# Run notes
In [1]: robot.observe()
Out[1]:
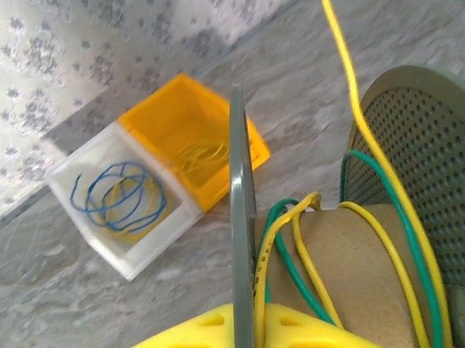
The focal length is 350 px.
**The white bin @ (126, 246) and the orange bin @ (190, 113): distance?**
roughly 0.234 m

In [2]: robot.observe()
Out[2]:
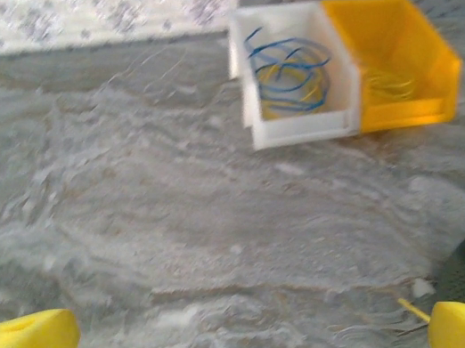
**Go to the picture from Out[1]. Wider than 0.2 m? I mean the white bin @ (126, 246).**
no

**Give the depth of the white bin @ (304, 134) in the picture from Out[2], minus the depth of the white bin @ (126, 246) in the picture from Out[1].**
-0.065 m

